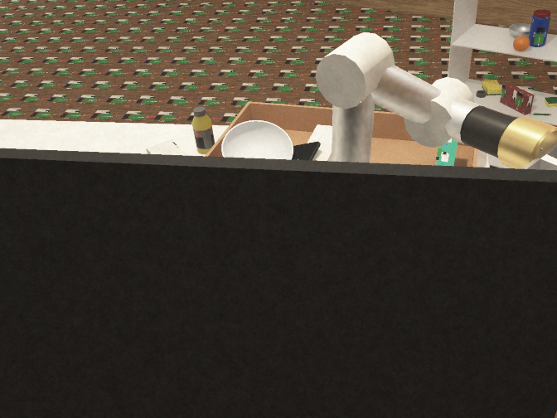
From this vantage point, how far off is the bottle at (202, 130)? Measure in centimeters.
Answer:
It's 145 cm away.
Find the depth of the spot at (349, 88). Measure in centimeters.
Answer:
I'd say 79 cm.
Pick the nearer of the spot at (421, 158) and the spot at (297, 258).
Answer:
The spot at (297, 258), by the look of it.
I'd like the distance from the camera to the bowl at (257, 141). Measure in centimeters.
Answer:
Approximately 136 cm.
